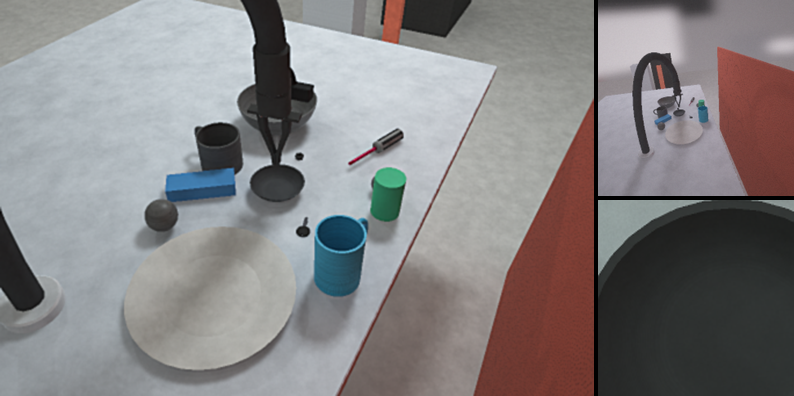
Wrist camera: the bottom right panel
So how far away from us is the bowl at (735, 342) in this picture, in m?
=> The depth is 0.181 metres.
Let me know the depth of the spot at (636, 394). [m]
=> About 0.181 metres.
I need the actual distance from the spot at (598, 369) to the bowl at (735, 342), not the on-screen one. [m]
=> About 0.049 metres apart.
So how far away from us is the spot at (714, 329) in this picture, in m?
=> The spot at (714, 329) sits about 0.182 metres away.
